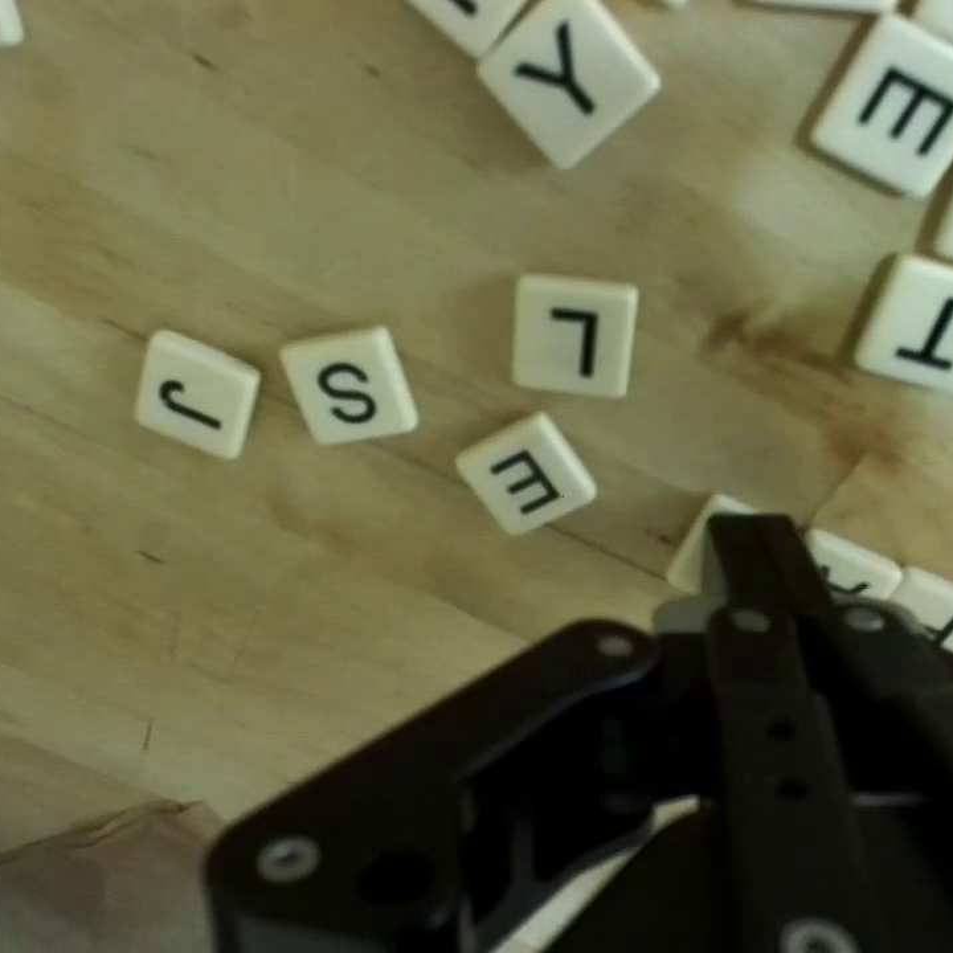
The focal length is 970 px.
### how wide one of the tiles is? In meters, please.
Approximately 0.019 metres.

